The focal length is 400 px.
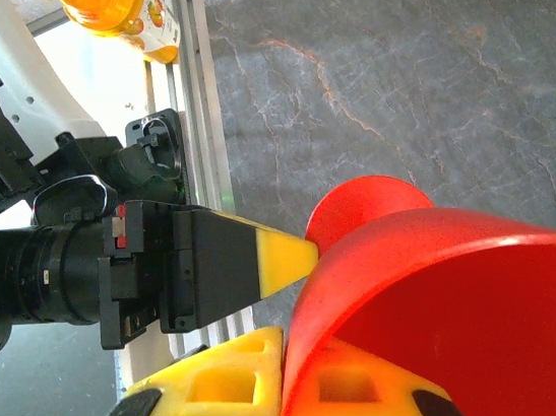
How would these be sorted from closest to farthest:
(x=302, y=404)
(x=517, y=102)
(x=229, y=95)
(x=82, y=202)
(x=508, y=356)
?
(x=302, y=404), (x=508, y=356), (x=82, y=202), (x=517, y=102), (x=229, y=95)

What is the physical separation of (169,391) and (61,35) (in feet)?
2.052

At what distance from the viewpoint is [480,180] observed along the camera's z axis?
34.1 centimetres

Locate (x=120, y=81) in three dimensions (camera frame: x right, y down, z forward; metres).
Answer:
(-0.198, -0.159, 0.497)

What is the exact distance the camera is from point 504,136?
0.341 m

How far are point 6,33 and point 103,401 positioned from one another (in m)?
0.362

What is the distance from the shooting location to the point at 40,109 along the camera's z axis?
0.300 m

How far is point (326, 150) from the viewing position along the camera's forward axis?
0.393 metres

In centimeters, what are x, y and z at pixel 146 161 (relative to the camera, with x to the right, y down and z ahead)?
(-11.7, -4.1, 35.5)

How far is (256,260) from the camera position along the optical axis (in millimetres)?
199

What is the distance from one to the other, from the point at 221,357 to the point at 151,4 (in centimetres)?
43.4

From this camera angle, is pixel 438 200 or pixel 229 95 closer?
pixel 438 200

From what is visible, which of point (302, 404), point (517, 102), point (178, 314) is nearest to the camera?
point (302, 404)

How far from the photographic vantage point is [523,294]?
11.1 cm

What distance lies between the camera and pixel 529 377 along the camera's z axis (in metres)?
0.111

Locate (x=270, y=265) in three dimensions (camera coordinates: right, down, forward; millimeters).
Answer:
(-3, 28, 199)

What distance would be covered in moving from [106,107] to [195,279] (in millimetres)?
382

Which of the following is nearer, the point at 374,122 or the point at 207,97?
the point at 374,122

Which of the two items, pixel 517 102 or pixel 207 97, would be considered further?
pixel 207 97

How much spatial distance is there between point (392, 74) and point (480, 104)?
0.281 ft

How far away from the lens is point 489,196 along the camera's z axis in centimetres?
33.7

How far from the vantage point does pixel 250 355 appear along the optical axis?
7.6 centimetres

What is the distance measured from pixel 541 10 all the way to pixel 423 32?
4.01 inches
